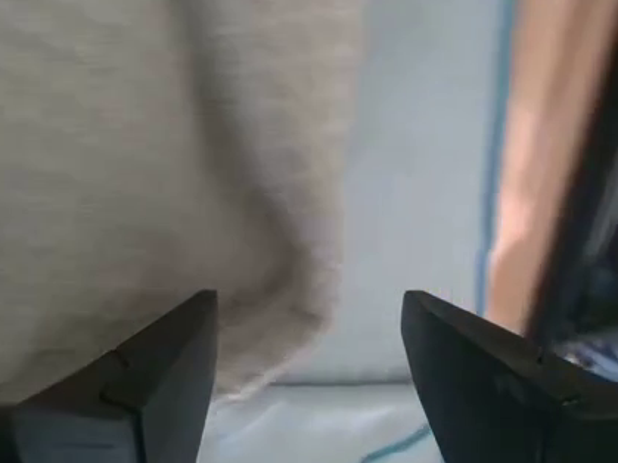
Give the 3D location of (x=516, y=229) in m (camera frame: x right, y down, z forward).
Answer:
(0.104, -0.001, 0.252)

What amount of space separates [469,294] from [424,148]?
0.101 m

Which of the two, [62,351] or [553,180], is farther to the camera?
[553,180]

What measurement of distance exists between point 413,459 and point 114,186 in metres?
0.241

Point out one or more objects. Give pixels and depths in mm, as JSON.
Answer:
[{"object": "blue towel", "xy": [250, 149], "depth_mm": 118}, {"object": "grey towel", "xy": [87, 149], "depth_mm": 98}]

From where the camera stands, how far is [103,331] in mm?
118

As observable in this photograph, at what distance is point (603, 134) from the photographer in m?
0.255

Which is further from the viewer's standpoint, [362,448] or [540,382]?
[362,448]

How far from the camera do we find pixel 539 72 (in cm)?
20.5

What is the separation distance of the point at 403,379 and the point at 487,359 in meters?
0.169

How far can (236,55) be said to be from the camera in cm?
10.6

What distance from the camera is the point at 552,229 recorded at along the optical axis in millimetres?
280

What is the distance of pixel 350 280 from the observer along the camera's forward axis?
7.01 inches

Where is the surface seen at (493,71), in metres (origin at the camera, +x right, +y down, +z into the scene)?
(0.068, -0.059, 0.183)

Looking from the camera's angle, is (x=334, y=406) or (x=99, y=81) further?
(x=334, y=406)

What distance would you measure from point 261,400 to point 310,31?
12.3 centimetres

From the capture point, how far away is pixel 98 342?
11.8cm

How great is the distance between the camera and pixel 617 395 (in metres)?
0.065
